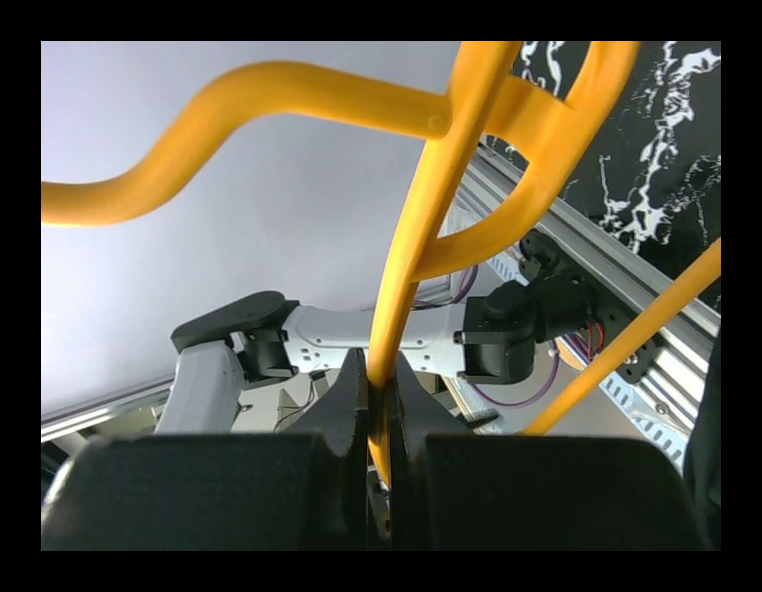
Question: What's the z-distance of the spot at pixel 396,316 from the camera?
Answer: 99 mm.

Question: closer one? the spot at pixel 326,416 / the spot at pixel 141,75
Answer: The spot at pixel 326,416.

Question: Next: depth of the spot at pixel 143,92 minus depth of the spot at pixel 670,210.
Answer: 121 mm.

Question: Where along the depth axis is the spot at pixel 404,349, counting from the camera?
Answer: 422 mm.

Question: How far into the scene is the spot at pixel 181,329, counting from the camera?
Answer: 450 mm.

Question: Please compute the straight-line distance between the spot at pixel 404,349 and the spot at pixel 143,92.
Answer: 394 mm.

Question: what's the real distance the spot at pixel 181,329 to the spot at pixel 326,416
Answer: 421 mm.

